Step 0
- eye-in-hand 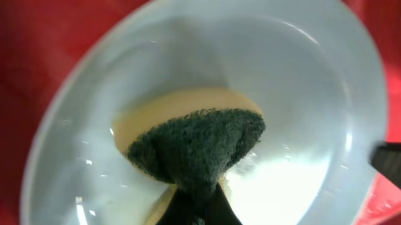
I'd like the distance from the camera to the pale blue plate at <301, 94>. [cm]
about 12.0 cm
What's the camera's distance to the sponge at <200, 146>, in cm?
about 7.5 cm
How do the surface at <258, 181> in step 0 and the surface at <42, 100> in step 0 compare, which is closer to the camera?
the surface at <42, 100> in step 0
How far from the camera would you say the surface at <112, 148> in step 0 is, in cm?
about 9.1 cm
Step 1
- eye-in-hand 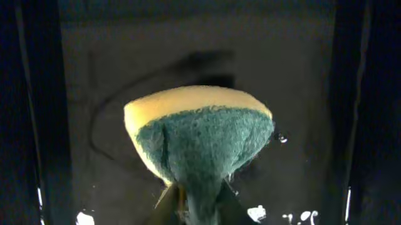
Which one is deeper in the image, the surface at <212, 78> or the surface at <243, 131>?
the surface at <212, 78>
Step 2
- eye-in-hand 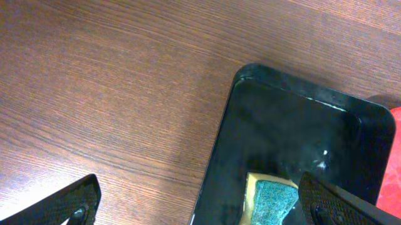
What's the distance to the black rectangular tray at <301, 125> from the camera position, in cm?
about 25.6 cm
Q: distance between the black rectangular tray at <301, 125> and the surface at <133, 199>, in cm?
about 22.5 cm
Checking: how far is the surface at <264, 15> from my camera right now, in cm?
about 26.3 cm
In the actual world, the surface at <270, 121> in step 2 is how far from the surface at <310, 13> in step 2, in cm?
about 15.5 cm
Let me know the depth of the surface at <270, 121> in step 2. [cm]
about 25.4 cm
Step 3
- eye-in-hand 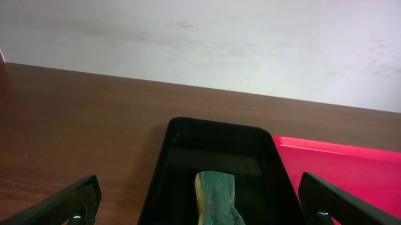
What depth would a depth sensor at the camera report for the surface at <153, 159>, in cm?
about 33.5 cm
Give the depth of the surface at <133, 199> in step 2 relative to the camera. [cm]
about 24.2 cm
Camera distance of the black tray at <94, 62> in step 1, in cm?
about 10.9 cm
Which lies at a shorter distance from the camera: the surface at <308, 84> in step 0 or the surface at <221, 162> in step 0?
the surface at <221, 162> in step 0
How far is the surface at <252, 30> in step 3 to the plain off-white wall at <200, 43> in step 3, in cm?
about 14.5 cm
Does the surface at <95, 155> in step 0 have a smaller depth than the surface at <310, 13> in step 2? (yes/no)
yes
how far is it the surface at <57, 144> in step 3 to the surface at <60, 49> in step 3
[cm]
about 38.0 cm
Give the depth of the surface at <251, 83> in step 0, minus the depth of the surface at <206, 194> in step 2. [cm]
-13.9 cm
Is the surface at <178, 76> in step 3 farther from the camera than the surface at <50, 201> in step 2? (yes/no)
yes
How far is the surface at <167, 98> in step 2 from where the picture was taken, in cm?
about 25.1 cm
